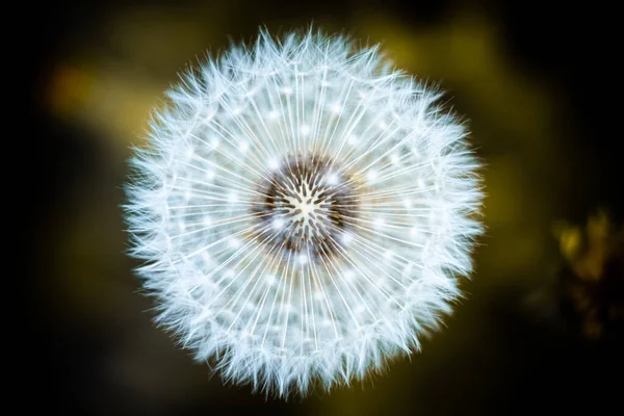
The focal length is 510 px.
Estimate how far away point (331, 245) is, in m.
0.064
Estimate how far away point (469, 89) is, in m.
0.073
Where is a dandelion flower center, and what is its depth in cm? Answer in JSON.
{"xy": [306, 207], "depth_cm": 6.3}
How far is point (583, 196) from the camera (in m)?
0.075
